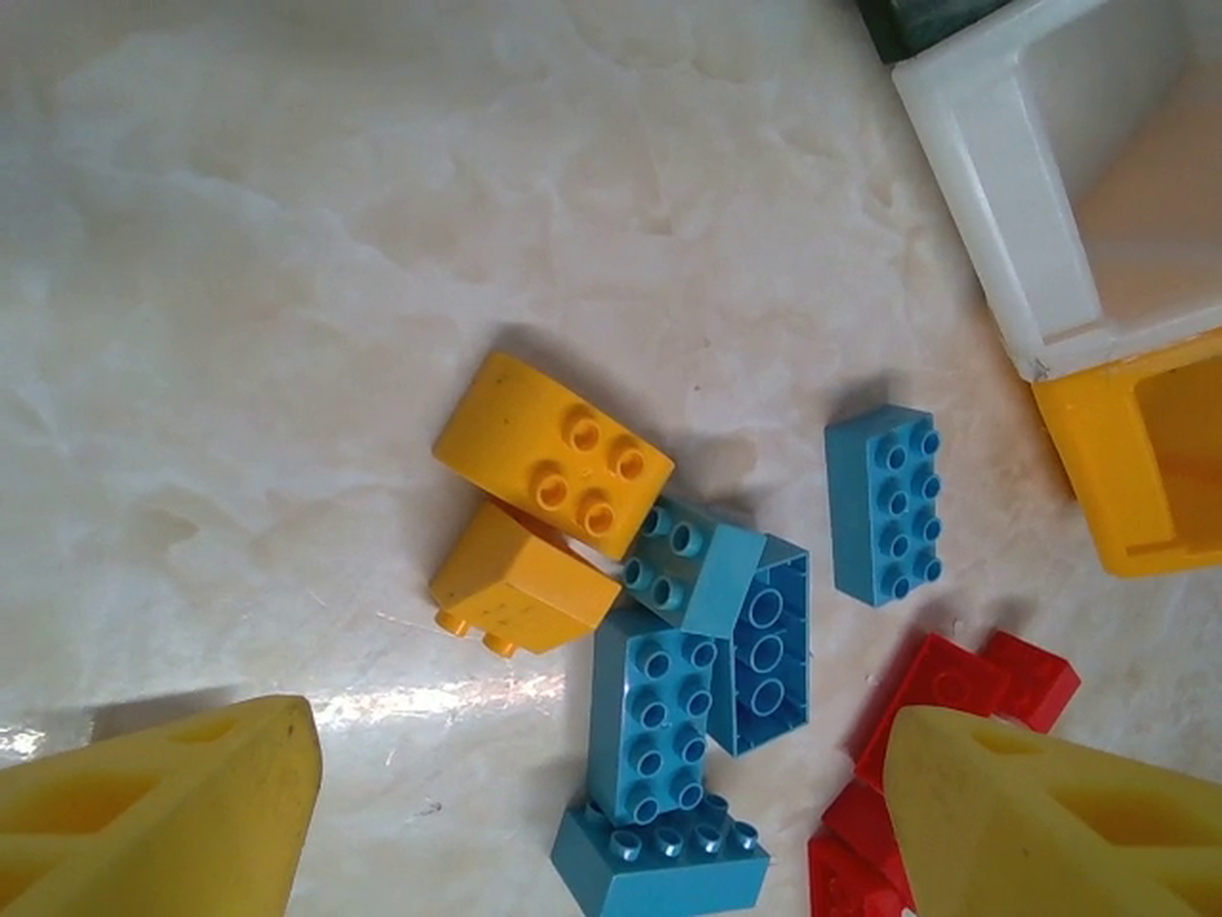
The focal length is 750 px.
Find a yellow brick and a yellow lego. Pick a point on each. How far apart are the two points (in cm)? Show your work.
Yellow brick: at (510, 581), depth ≈ 17.6 cm
Yellow lego: at (531, 444), depth ≈ 18.5 cm
Offset across the image ≈ 3.3 cm
Depth offset = 18.5 − 17.6 = 0.9 cm
Distance = √(offset across the image² + depth offset²) = √(3.3² + 0.9²) = 3.4 cm
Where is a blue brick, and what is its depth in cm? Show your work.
Pixel: (884, 486)
Edges: (879, 410), (893, 598)
Size in pixels = √((893 − 879)² + (598 − 410)²) = 189 px
Physical size ≈ 6.5 cm
Distance = focal length × physical size / size in pixels = 750 × 6.5 / 189 = 25.8 cm
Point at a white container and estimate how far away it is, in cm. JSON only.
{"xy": [1066, 115], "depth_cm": 27.3}
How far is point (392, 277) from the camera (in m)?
0.18
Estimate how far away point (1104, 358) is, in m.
0.25
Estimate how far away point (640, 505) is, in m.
0.21
